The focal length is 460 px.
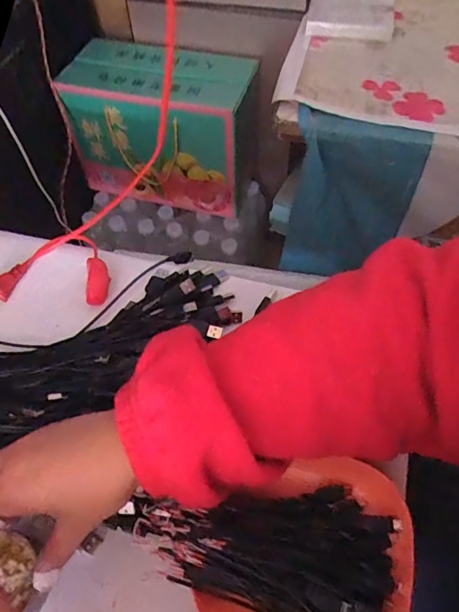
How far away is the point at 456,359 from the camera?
26.8 centimetres

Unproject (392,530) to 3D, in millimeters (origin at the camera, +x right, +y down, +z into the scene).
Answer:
(114, 157, 325)

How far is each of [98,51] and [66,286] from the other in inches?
21.36

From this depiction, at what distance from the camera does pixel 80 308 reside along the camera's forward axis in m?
0.45

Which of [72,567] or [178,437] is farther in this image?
[72,567]

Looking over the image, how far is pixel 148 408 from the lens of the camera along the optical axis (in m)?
0.27

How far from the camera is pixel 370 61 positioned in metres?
0.65

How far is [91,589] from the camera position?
327 mm

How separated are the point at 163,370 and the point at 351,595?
0.19 metres

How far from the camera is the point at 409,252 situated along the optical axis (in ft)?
0.97

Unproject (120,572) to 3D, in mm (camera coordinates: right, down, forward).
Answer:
(-79, 195, 338)

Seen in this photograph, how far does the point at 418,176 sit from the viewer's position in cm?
60.8

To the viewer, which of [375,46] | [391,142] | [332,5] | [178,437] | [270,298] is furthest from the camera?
[332,5]

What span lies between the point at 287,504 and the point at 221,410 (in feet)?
0.40

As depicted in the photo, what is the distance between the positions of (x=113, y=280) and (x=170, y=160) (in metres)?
0.43

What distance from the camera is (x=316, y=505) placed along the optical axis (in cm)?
33.8

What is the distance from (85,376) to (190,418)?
0.17 metres

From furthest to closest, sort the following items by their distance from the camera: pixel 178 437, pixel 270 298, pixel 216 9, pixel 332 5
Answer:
pixel 332 5 → pixel 216 9 → pixel 270 298 → pixel 178 437

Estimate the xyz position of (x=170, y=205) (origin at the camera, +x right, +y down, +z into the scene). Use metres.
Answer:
(-0.119, -0.200, 0.925)

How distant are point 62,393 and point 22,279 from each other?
0.516 feet

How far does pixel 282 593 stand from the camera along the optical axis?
0.973ft

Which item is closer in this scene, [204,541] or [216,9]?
[204,541]

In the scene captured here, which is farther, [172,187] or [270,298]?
[172,187]
